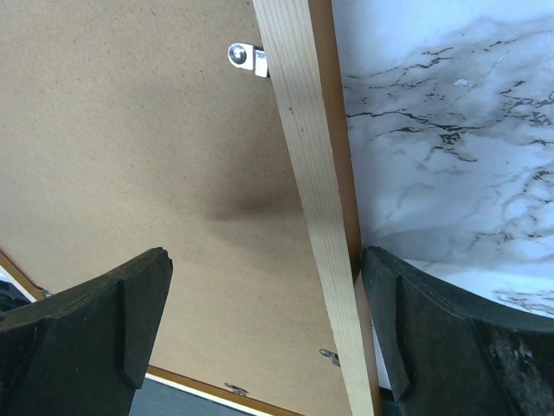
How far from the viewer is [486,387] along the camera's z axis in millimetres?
63

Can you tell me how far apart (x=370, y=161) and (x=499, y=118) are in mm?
42

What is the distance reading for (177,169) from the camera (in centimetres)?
16.0

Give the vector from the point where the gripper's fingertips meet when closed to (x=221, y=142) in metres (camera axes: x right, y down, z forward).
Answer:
(-0.018, -0.048, -0.008)

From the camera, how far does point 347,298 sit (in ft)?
0.492

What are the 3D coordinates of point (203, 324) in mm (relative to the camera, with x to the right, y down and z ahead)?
(-56, 84, 250)

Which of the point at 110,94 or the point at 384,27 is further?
the point at 110,94

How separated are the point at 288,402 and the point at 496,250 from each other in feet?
0.759

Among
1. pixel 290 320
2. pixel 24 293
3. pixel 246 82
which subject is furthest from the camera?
pixel 24 293

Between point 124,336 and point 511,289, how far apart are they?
0.148 metres

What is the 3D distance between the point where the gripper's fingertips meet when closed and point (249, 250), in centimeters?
3.0

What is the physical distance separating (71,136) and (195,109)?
82mm

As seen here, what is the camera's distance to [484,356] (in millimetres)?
62

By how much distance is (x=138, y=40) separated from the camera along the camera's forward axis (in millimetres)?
125

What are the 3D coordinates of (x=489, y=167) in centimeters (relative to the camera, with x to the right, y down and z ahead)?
(6.9, -1.4, 11.1)

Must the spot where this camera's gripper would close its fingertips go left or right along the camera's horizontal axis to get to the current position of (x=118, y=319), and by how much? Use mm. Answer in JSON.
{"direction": "left", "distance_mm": 42}

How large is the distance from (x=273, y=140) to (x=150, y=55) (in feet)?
0.186

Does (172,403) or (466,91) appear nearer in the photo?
(466,91)

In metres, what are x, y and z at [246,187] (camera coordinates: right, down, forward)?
(-0.015, -0.010, 0.152)

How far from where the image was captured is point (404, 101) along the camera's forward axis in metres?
0.108

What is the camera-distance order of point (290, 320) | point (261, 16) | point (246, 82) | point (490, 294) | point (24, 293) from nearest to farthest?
point (261, 16) → point (246, 82) → point (490, 294) → point (290, 320) → point (24, 293)

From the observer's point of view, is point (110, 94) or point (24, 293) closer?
point (110, 94)

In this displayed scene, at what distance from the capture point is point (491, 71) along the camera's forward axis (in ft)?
0.308

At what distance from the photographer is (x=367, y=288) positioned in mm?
143

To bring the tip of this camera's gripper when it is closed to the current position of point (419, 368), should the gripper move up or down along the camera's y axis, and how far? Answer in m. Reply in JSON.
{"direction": "down", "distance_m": 0.023}

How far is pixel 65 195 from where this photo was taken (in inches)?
8.20

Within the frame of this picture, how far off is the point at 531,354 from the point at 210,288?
0.185 m
